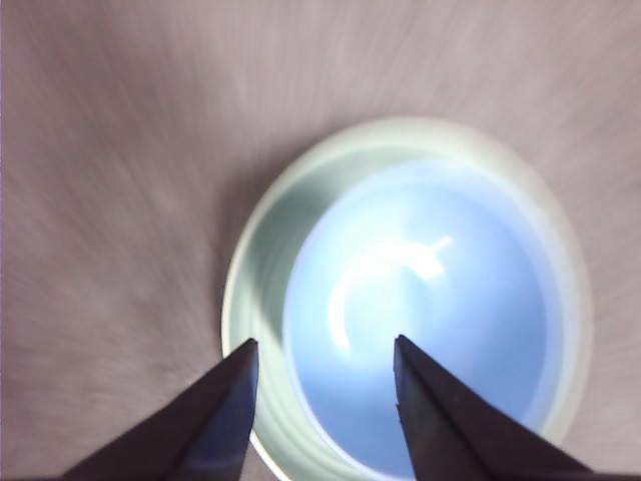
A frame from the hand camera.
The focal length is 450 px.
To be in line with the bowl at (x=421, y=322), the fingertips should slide 0.055 meters to the right.
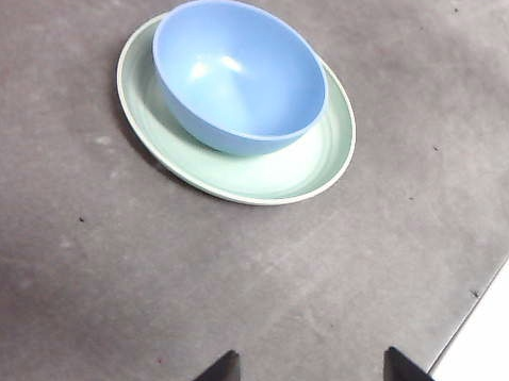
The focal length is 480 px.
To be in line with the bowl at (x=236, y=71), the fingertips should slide 0.070 meters to the left.
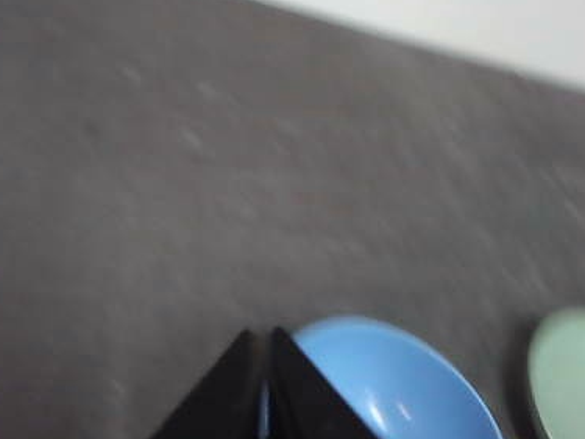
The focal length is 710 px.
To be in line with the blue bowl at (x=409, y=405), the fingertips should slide 0.082 meters to the right.
